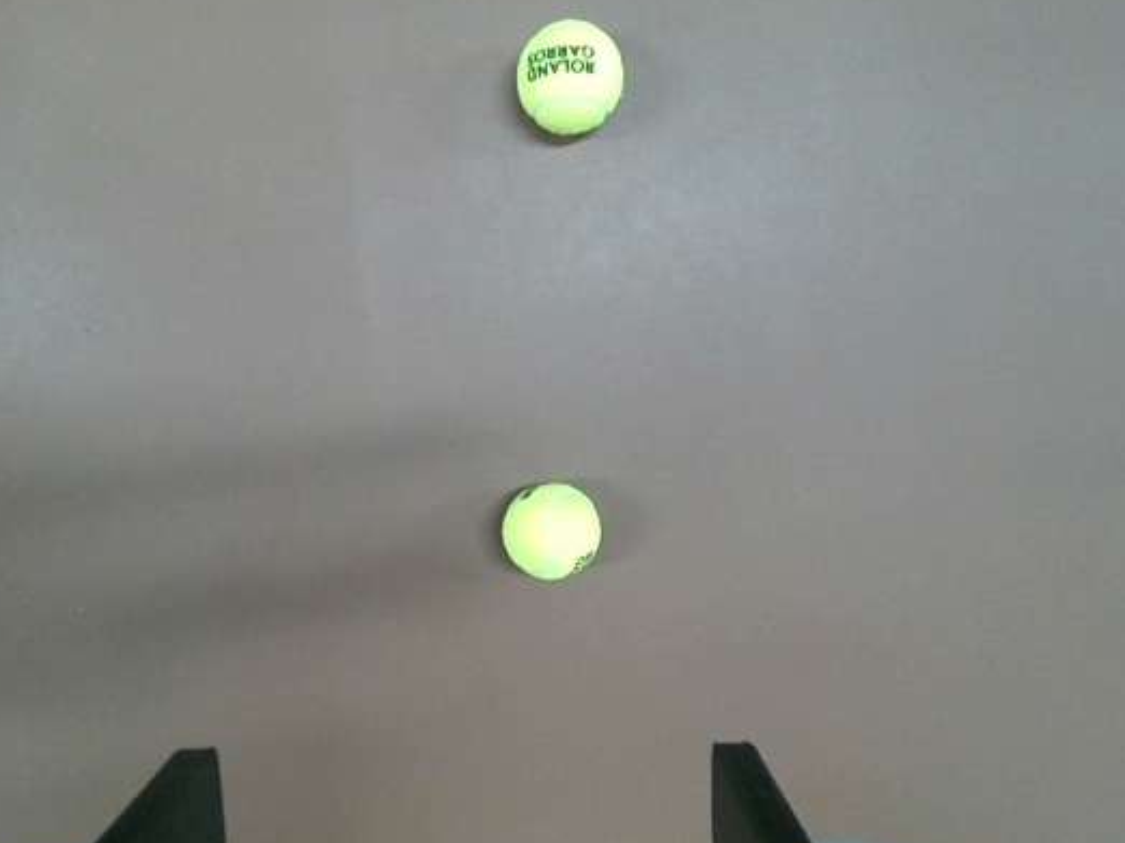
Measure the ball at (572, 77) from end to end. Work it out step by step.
True span ≈ 6.5 cm
Opposite edges: (518, 77), (621, 77)
Apparent span = 621 − 518 = 103 px
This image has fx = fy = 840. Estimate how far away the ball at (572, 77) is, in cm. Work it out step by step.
Depth = focal length × true span ÷ apparent span = 840 × 6.5 ÷ 103 = 53.0 cm
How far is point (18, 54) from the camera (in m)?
0.551
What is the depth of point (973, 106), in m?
0.570
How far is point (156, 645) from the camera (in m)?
0.635
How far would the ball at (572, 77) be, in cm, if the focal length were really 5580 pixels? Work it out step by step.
Depth = focal length × true span ÷ apparent span = 5580 × 6.5 ÷ 103 = 352.1 cm
